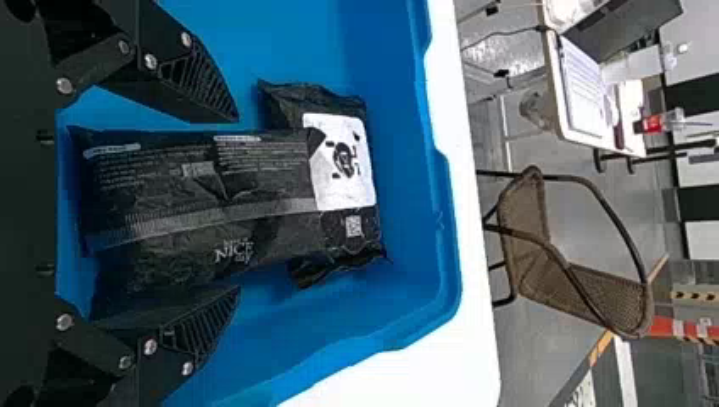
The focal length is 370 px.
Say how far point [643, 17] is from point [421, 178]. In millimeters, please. Best guess: 1093 millimeters.
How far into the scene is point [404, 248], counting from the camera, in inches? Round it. Somewhere near 11 inches.
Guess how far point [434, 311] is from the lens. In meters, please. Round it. Its depth is about 0.26 meters.
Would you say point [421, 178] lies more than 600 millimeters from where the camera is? No.
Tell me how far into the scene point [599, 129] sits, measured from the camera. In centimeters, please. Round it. The camera is 111 centimeters from point [599, 129].
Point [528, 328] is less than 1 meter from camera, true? No.
